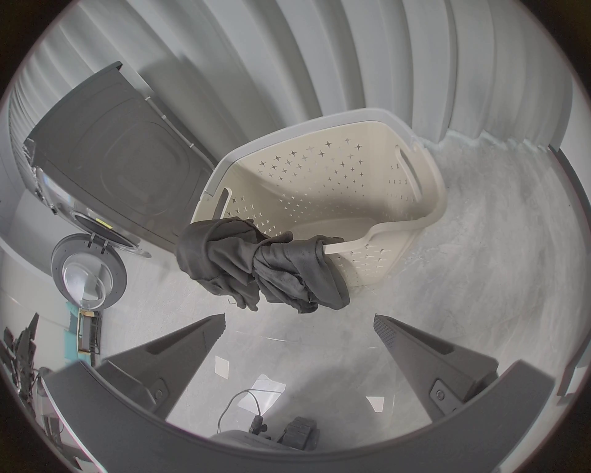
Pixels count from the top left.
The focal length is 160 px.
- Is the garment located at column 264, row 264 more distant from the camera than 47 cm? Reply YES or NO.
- NO.
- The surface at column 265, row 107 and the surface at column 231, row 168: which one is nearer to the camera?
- The surface at column 231, row 168.
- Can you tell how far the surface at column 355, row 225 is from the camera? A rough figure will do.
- 51 cm.
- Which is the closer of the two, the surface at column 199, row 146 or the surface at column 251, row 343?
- The surface at column 251, row 343.
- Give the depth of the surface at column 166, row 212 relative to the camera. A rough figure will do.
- 41 cm.
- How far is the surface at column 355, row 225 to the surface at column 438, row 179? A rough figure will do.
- 39 cm.
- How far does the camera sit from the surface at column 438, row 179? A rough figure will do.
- 13 cm.
